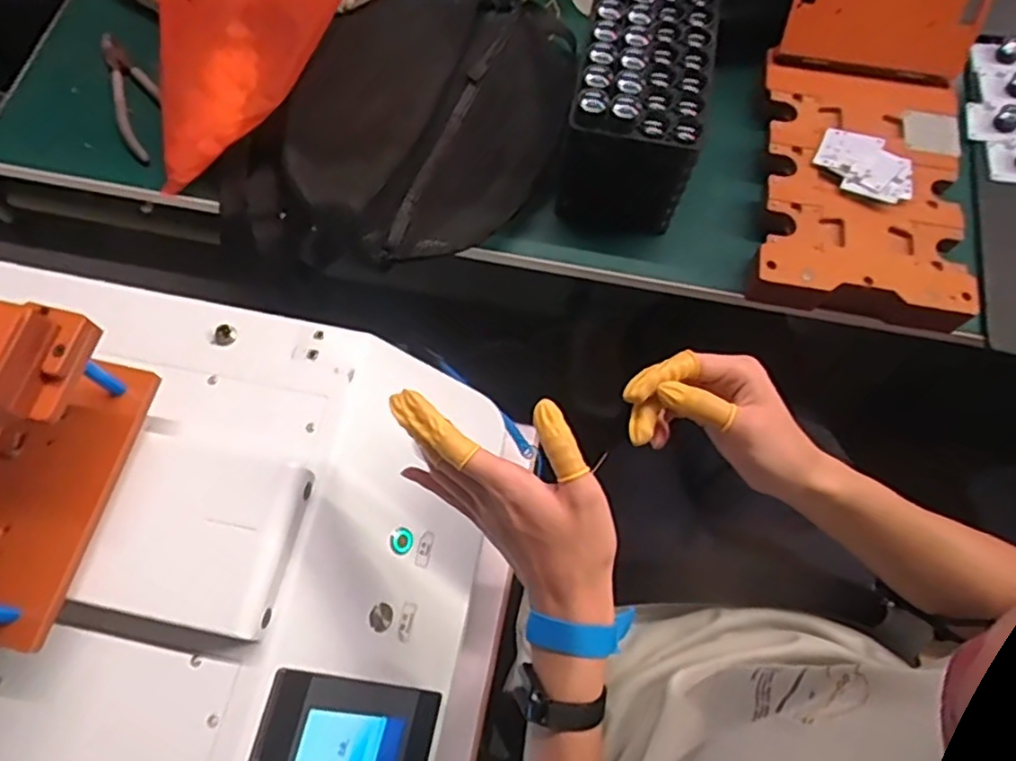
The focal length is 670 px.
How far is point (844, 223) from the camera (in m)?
0.565
